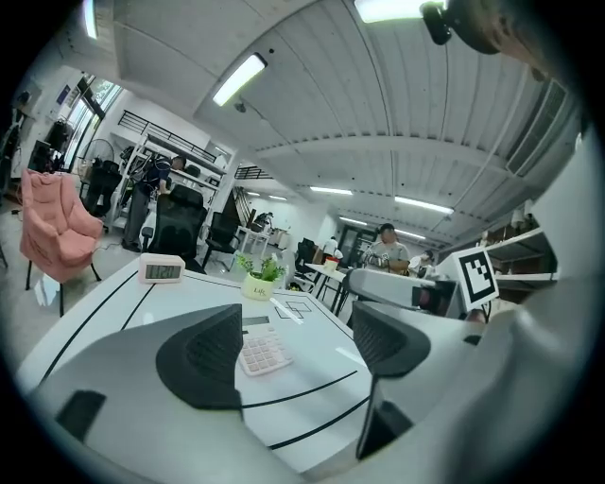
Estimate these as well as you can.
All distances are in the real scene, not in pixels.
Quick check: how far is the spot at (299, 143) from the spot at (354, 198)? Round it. about 8 feet
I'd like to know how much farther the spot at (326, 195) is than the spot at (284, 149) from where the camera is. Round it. about 6 feet
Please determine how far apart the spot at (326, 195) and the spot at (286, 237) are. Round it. about 6 feet
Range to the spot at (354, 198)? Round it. about 14 feet
